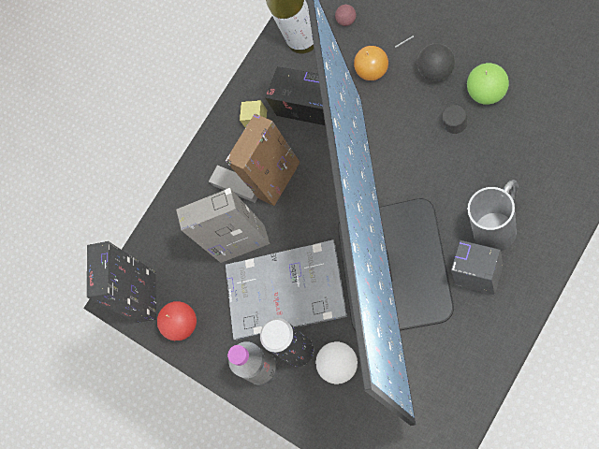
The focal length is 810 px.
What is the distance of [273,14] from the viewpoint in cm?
145.8

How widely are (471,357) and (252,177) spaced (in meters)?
0.460

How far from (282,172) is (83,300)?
1.233m

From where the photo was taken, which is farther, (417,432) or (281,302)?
(281,302)

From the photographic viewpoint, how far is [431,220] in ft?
4.491

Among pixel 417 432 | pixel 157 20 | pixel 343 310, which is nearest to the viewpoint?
pixel 417 432

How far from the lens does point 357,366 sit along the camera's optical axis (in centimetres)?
129.9

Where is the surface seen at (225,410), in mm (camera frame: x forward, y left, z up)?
(2218, 203, -508)

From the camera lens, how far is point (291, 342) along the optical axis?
1.241 m

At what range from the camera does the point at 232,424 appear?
7.214 ft

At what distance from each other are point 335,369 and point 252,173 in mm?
349

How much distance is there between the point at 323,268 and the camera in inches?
54.82

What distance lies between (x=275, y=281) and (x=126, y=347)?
3.579ft

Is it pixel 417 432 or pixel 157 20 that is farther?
pixel 157 20

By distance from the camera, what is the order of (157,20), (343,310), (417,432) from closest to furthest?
(417,432)
(343,310)
(157,20)

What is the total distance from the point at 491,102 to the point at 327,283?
16.54 inches

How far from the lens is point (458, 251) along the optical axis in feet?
4.128

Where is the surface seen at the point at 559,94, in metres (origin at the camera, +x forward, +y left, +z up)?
(1.394, -0.446, 0.224)

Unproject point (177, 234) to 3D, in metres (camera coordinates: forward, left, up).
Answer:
(1.505, 0.226, -0.018)

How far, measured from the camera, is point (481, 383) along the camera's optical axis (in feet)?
4.157

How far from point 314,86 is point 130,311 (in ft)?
1.673

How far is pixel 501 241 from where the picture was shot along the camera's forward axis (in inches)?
50.67
